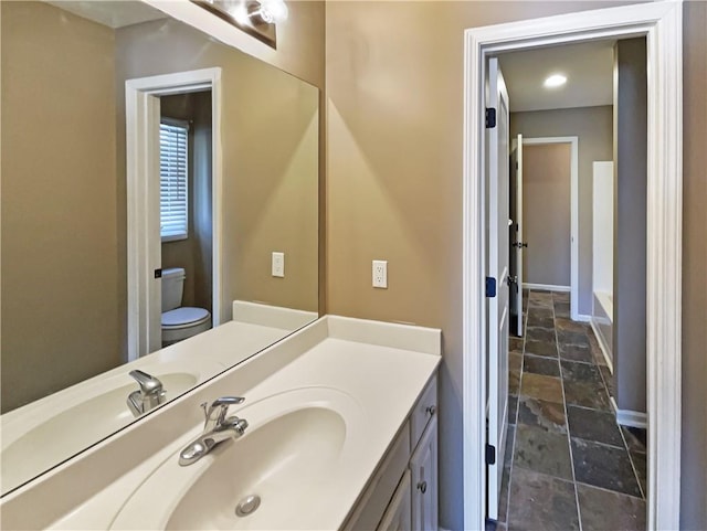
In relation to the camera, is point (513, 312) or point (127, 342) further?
point (513, 312)

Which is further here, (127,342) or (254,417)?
(254,417)

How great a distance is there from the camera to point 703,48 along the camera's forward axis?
1.12 meters

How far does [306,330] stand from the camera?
1.61 meters

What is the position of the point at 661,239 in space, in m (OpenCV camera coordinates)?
(1.05, -0.09, 1.30)

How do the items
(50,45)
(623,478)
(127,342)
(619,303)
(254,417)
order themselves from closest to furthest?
(50,45), (127,342), (254,417), (623,478), (619,303)

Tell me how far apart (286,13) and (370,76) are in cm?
41

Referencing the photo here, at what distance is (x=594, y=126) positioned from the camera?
4.64 m

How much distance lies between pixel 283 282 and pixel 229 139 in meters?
0.59

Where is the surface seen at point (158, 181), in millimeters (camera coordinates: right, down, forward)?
(-509, -219, 996)

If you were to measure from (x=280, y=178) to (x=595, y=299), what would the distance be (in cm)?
422

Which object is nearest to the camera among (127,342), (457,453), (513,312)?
(127,342)

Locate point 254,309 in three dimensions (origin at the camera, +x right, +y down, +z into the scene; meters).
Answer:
(-0.36, 0.16, 1.40)

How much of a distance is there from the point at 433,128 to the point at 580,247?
4189 millimetres

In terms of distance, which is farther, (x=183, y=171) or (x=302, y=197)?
(x=302, y=197)

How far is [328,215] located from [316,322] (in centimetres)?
49

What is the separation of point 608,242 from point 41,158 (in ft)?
17.3

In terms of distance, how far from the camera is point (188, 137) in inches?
43.5

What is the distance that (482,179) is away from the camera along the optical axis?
1.49 meters

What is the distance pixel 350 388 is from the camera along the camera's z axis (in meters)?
1.28

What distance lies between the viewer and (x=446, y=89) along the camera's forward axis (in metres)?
1.49

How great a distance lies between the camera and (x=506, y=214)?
2195mm

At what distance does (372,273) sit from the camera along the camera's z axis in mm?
1687
